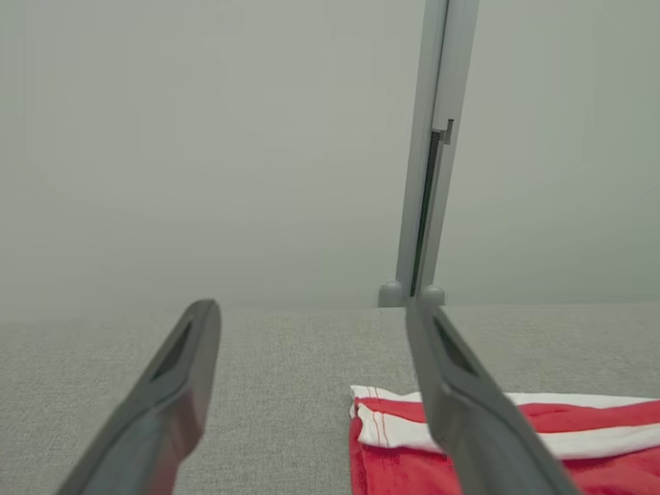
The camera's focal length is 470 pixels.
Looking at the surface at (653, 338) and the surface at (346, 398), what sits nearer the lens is the surface at (346, 398).
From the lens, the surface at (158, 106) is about 65 centimeters away.
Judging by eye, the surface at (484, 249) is 78 centimeters from the camera.
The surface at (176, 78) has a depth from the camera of 64 centimeters.
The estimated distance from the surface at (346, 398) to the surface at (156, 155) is 50 centimeters.
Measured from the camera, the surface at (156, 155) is 68 centimeters away.
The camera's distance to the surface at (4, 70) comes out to 61 centimeters.
